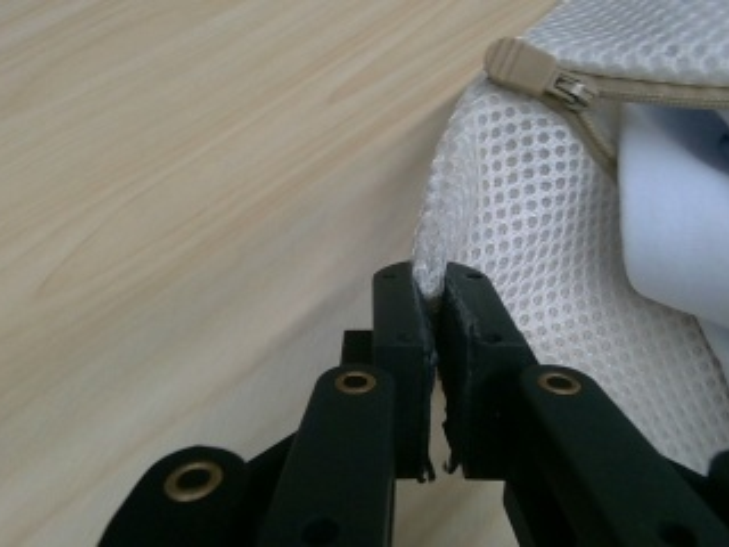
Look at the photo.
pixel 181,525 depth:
5.2 centimeters
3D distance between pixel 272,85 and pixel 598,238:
11.4 centimeters
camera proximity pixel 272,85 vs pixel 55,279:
pixel 55,279
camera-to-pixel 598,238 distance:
11.9 centimeters
